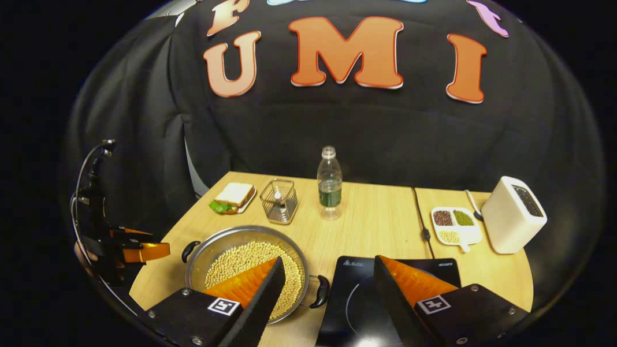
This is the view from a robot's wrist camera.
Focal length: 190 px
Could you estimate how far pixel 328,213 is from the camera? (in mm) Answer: Depth: 467 millimetres.
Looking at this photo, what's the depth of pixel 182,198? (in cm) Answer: Estimated at 83.3 centimetres.
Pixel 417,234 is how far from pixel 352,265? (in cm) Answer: Approximately 20.7 centimetres.
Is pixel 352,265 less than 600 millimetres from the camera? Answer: Yep
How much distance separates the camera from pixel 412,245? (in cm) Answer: Somewhere near 35.5 centimetres.
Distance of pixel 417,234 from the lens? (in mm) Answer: I'd say 380 millimetres.
